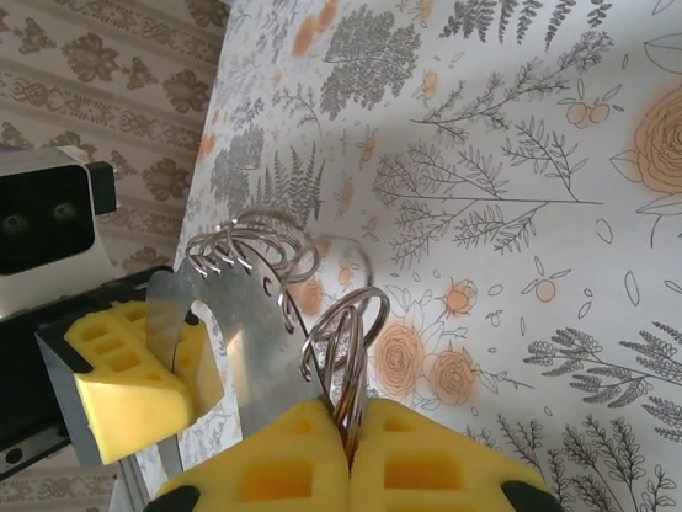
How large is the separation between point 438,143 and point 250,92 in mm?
341

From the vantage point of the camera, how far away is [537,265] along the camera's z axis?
0.685 ft

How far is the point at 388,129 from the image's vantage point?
315 mm

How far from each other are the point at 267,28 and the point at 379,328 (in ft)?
1.344

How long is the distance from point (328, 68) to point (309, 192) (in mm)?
108

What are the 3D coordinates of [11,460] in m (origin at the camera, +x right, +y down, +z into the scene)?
(-0.135, 0.084, 0.197)

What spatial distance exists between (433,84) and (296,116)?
181 millimetres

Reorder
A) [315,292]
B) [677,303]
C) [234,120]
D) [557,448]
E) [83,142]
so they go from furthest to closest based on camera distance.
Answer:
[83,142], [234,120], [315,292], [557,448], [677,303]

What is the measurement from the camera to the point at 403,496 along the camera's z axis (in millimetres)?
62

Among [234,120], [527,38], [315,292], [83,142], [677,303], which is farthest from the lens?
[83,142]

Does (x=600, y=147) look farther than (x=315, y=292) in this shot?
No

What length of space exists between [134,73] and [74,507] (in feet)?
2.207

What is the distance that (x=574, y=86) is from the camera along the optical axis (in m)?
0.207

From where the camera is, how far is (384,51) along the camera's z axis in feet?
1.099

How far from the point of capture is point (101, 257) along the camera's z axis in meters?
0.225

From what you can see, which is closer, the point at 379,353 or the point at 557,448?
the point at 557,448

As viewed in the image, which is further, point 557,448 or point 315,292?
point 315,292

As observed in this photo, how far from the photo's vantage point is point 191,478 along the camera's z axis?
6.6 centimetres

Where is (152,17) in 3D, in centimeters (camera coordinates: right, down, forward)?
(-28.2, -35.6, 70.5)

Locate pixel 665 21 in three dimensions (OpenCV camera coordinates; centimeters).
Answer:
(12.4, -9.0, 17.9)

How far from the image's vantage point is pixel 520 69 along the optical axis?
233 mm

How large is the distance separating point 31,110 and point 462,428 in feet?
2.281

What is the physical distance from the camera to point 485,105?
0.814 ft
